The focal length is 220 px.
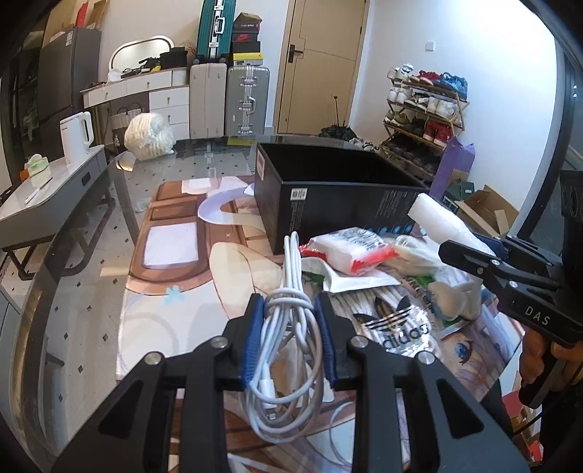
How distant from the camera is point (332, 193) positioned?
18.2 centimetres

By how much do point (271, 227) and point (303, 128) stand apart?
251.7 cm

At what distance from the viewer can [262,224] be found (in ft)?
0.813

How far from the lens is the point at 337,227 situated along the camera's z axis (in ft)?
0.690

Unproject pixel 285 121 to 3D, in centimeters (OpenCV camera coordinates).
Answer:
(-6.1, -135.0, 224.2)

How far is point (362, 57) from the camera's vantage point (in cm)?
184.2

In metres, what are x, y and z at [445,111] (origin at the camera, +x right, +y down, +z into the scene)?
(1.040, -0.883, 1.043)

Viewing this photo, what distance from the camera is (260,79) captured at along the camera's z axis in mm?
1450

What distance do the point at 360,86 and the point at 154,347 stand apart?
2.919 m

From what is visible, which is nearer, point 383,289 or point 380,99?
point 383,289

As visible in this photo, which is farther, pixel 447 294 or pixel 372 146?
pixel 372 146

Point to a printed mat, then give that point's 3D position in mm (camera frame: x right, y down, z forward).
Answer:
[171,276], at (-104, 30, 174)

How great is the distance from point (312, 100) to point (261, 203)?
2462mm

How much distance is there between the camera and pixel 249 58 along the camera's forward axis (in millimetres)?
1379

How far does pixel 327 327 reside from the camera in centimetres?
9.2

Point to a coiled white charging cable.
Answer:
(289, 345)

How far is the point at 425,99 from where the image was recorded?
1.156 meters

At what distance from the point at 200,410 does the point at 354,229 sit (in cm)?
18.8

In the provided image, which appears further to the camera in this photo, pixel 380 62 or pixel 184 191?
pixel 380 62
